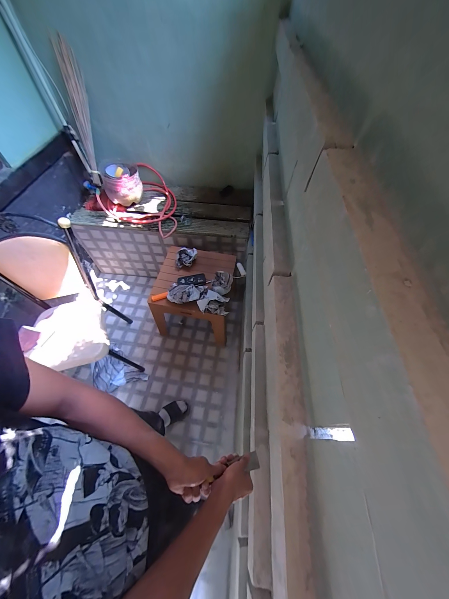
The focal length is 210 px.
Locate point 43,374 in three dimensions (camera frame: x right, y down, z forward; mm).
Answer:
(-278, 116, 328)

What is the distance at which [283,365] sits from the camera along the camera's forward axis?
16.20 inches

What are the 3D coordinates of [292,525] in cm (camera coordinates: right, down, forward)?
(9.6, 31.5, 29.8)

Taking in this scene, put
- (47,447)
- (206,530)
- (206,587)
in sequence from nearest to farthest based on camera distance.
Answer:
(47,447) < (206,530) < (206,587)

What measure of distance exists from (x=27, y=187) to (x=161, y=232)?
67.5cm

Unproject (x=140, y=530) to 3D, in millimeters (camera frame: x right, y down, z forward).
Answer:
(-132, 362, 333)

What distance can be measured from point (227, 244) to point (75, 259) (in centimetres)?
88.2

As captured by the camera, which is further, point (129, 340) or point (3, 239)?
point (129, 340)

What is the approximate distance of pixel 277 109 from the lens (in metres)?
0.940

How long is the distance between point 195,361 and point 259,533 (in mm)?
1069

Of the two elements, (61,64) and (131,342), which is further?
(131,342)

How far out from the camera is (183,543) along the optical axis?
1.158 feet

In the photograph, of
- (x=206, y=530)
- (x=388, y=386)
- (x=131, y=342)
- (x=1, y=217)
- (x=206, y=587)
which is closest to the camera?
(x=388, y=386)

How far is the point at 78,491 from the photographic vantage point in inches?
11.41

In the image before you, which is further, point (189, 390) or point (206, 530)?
point (189, 390)

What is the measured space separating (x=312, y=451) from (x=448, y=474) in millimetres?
251

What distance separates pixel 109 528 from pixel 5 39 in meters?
1.862

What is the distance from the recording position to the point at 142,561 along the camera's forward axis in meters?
0.329

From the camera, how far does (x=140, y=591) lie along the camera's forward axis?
29.5cm

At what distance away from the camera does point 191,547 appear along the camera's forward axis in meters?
0.352

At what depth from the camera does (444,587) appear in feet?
0.332

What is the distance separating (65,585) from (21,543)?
71 mm

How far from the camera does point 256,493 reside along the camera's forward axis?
51.7 cm
